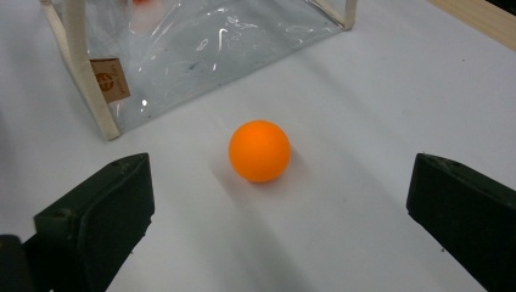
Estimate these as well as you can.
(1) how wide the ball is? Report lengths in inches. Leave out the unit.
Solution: 1.5
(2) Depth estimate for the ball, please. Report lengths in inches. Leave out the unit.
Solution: 6.1
